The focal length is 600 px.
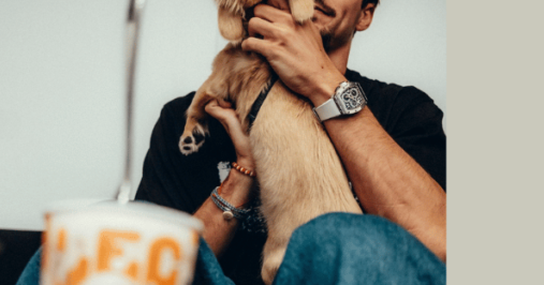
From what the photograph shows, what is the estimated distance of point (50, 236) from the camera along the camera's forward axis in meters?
0.46

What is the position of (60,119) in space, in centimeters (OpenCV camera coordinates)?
(-40, -4, 111)

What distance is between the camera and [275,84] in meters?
1.11

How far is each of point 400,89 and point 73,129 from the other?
65 centimetres

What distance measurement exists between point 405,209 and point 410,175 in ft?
0.20

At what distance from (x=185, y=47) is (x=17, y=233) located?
474 mm

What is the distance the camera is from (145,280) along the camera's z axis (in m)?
0.45

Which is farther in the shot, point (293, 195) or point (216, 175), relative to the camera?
point (216, 175)

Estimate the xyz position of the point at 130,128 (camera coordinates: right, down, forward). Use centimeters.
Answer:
(-29, -3, 120)

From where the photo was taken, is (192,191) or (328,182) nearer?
(328,182)

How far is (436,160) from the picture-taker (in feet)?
3.89

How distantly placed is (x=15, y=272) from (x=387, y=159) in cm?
67

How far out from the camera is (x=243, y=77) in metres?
1.13

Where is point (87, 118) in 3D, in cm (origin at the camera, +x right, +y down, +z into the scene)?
(-36, -5, 114)

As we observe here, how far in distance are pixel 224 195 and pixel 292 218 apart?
0.63ft

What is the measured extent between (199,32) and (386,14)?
376mm

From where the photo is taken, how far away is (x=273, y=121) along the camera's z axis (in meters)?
1.07

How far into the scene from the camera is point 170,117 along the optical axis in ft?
4.03

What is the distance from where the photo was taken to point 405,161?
1036mm

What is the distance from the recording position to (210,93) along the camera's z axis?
1.16 metres
